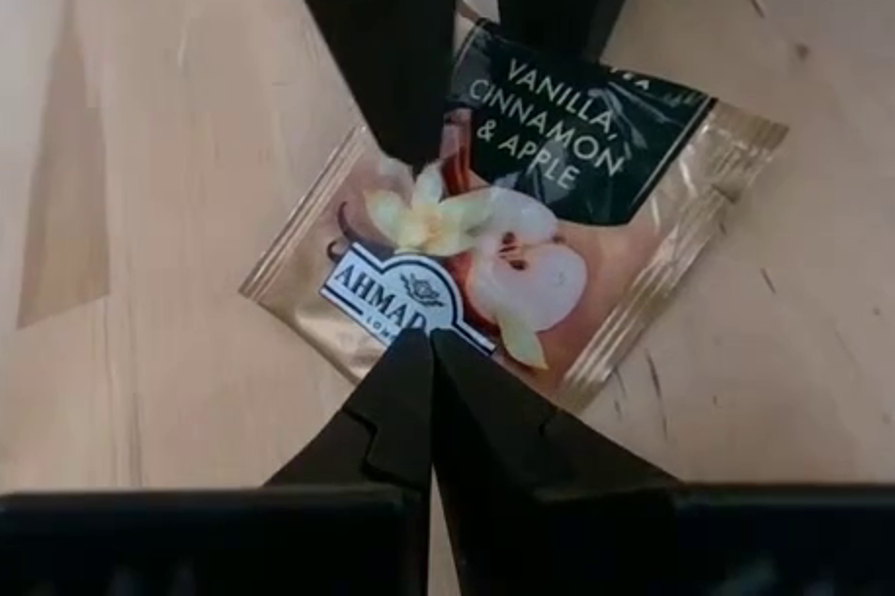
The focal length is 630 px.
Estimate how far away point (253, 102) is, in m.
0.127
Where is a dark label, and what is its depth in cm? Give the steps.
Location: (585, 126)
Opposite edges: (547, 203), (590, 65)
Size in the image = √((590 − 547)² + (203 − 65)²) = 145 px
Physical size ≈ 2.4 cm
Distance = focal length × physical size ÷ size in the image = 630 × 2.4 ÷ 145 = 10.4 cm
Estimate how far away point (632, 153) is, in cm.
10.0
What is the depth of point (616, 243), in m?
0.098
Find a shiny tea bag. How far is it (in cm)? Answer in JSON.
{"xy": [524, 245], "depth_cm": 10.2}
